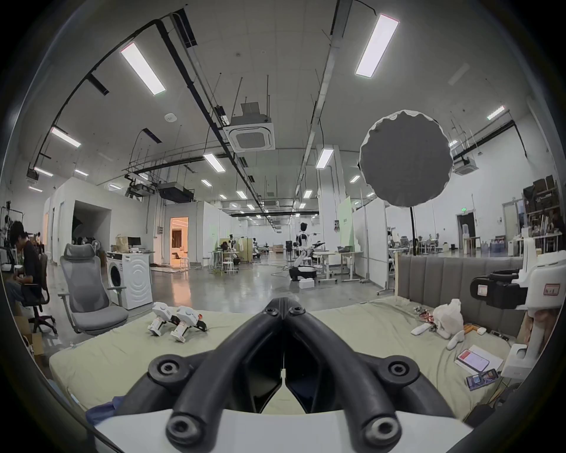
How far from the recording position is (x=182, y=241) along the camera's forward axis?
262.44 inches

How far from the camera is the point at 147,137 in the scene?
180.53 inches

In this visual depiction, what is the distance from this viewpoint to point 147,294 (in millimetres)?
1957

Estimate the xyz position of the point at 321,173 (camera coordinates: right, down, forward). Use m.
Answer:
(1.572, -2.212, 6.635)

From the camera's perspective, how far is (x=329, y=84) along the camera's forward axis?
334.3 cm

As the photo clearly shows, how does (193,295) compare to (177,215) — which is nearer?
(193,295)

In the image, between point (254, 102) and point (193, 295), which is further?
point (254, 102)

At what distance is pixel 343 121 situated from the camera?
4767 mm

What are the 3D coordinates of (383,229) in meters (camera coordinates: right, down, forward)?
(1.812, 0.043, 2.669)

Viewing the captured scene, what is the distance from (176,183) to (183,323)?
6.761 meters

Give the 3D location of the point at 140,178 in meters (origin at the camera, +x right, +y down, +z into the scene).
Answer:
(-6.187, -2.097, 5.313)

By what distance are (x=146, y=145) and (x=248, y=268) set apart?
6.979 meters

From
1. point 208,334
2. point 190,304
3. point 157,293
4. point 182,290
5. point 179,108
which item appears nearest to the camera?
point 208,334

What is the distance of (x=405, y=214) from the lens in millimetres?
8404

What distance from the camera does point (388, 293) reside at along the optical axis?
243.1cm

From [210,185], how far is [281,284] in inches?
246.08

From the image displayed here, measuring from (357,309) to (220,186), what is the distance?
26.894 ft

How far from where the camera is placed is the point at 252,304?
8.705 feet

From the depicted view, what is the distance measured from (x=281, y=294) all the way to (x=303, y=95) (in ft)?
17.539

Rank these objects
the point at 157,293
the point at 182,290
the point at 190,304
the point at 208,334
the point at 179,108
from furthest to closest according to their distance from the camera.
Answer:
the point at 179,108 > the point at 182,290 > the point at 157,293 > the point at 190,304 > the point at 208,334

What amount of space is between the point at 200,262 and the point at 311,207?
5.692 meters

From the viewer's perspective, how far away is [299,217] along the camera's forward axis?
785.9cm

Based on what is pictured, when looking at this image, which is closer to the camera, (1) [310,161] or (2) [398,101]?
(2) [398,101]
